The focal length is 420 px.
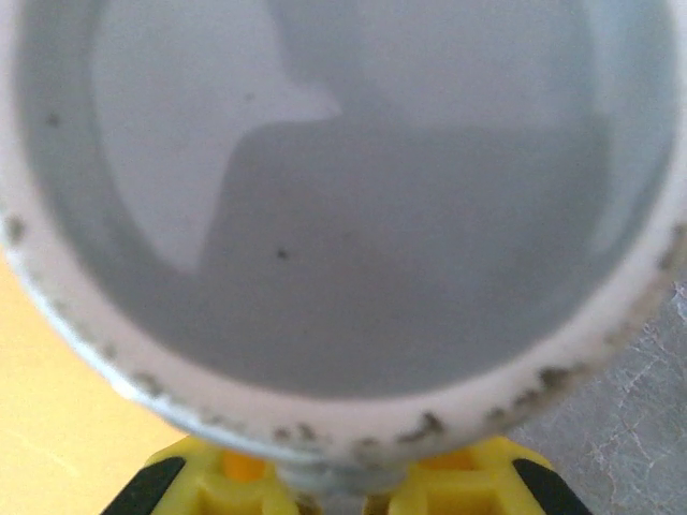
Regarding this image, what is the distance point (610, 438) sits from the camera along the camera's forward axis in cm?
13.8

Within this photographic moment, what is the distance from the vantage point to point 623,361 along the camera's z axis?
0.139 m

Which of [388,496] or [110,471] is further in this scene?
[110,471]

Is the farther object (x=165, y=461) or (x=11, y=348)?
(x=11, y=348)

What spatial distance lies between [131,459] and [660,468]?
17.0cm

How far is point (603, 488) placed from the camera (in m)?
0.137

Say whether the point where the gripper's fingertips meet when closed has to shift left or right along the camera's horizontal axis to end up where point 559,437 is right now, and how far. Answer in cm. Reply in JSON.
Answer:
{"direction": "right", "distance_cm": 6.9}

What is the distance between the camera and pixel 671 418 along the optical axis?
0.139 m

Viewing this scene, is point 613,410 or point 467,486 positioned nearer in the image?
point 467,486

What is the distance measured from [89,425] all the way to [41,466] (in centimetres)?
1.8

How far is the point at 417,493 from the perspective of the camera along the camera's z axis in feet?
0.180

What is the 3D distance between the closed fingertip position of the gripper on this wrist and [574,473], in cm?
9.4

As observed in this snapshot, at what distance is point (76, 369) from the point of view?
0.410ft

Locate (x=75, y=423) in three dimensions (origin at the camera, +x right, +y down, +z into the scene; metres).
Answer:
(-0.082, 0.051, 0.124)

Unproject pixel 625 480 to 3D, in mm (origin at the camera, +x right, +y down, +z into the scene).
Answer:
(92, 75, 138)

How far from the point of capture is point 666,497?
13.9cm

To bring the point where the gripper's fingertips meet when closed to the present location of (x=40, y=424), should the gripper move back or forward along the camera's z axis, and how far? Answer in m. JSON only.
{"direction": "forward", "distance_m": 0.030}

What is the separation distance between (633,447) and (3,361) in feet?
0.658

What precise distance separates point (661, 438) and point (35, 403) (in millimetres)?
199

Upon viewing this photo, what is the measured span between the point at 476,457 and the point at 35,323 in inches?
5.06

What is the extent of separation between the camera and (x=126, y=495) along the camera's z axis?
5.4 cm

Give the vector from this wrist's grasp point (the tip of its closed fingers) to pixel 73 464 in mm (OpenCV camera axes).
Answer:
(-82, 28, 31)

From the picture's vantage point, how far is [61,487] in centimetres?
12.4

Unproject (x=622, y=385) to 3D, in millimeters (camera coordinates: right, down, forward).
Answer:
(91, 44, 138)

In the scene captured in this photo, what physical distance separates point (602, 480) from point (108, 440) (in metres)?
0.158
